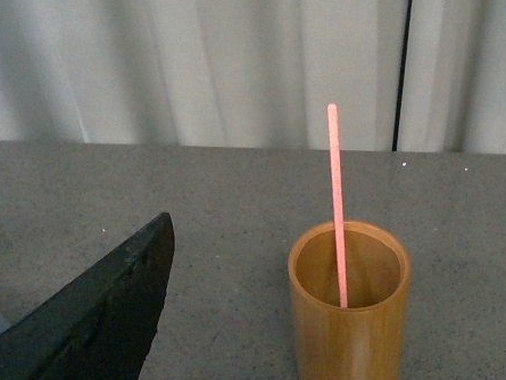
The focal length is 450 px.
Question: how far the smooth bamboo-like cylindrical holder at (348, 347) from gripper fingers
Tell me briefly.
Answer: The fingertips are 21.3 cm from the smooth bamboo-like cylindrical holder at (348, 347).

